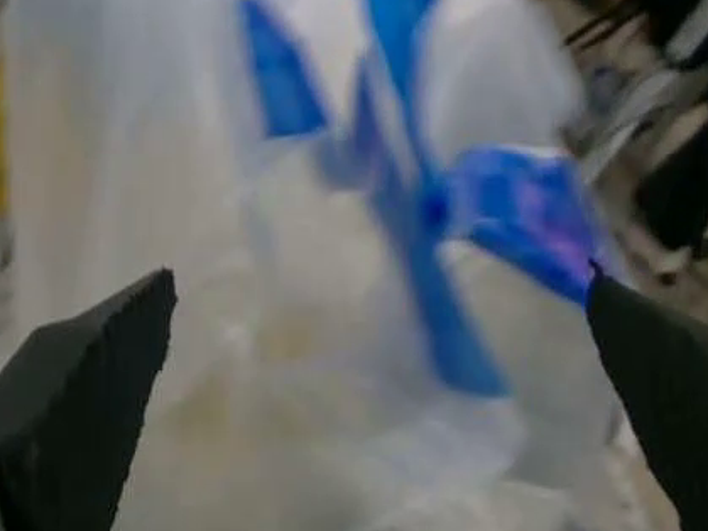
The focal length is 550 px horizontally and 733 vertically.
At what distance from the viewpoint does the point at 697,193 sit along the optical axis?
183.9cm

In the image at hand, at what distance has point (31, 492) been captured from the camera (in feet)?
0.241

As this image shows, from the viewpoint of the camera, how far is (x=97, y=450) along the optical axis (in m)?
0.092

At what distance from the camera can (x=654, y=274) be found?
208.6 centimetres

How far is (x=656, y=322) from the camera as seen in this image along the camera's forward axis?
105mm

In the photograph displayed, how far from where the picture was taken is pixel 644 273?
6.853 feet

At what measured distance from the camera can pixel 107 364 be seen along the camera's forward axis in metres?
0.096
